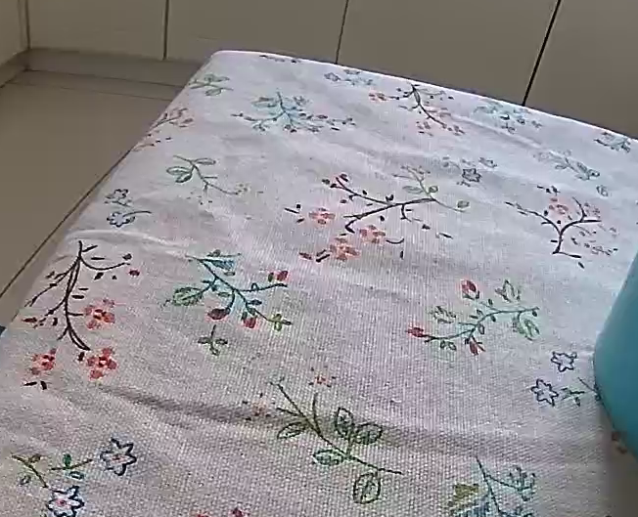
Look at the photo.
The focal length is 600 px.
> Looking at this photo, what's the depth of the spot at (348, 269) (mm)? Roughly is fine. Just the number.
206
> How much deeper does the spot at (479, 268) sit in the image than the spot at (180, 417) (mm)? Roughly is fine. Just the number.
68
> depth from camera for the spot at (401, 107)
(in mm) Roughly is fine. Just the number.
314
